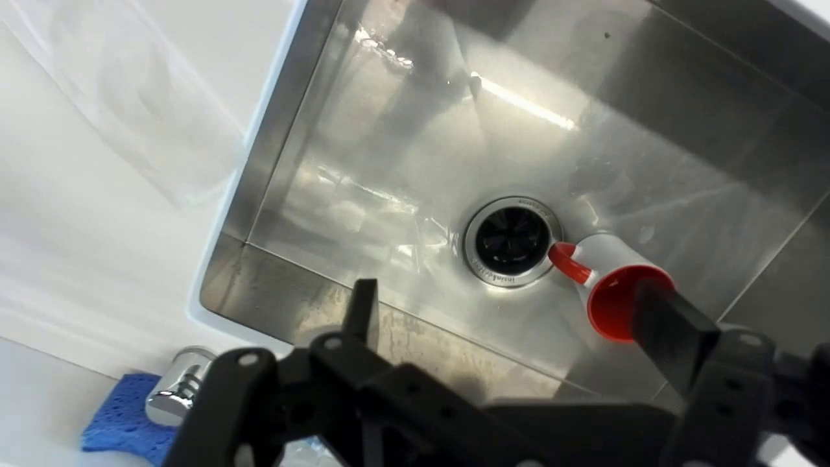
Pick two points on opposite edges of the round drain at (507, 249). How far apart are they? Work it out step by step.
True size ≈ 11.6 cm
Opposite edges: (494, 284), (527, 198)
Size in the image = √((527 - 494)² + (284 - 198)²) = 92 px
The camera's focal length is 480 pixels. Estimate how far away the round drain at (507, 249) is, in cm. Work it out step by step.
Distance from the camera = focal length · true size / size in the image = 480 · 11.6 / 92 = 60.5 cm
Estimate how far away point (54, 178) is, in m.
0.36
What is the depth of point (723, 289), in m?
0.59
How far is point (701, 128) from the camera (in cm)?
51.2
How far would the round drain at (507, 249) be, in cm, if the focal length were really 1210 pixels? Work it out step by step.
Distance from the camera = focal length · true size / size in the image = 1210 · 11.6 / 92 = 152.6 cm
